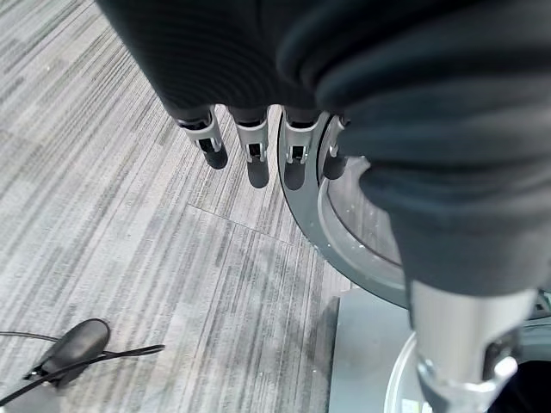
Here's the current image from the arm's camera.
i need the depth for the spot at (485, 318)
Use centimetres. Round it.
The camera is 7 centimetres from the spot at (485, 318).
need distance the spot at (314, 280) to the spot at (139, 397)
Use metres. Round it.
It comes to 0.43 metres.
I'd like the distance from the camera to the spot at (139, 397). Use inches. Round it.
Estimated at 18 inches.
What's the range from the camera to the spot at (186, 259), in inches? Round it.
Around 22 inches.
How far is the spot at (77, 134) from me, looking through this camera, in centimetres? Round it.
It's about 56 centimetres away.
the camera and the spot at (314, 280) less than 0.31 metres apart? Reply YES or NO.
NO
